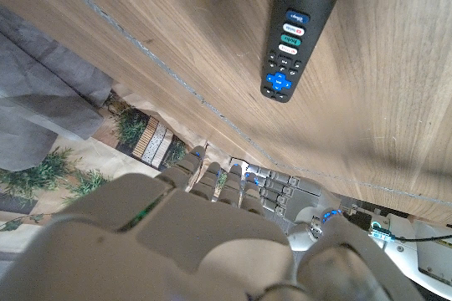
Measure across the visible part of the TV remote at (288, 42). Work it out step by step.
Physical span ≈ 3.8 cm
Opposite edges: (269, 33), (310, 53)
Apparent span = √((310 - 269)² + (53 - 33)²) = 46 px
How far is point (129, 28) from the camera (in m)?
0.259
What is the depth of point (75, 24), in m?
0.308
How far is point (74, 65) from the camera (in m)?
0.431
